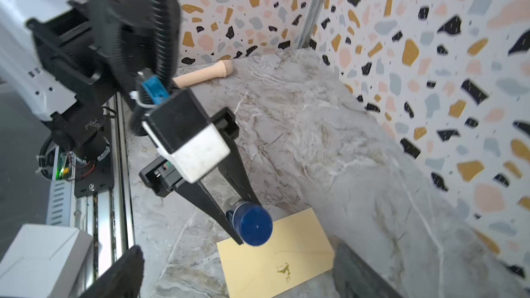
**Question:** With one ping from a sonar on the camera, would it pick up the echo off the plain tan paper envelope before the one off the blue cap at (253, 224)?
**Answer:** no

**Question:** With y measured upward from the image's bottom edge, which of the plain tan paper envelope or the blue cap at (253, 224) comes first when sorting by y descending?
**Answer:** the blue cap

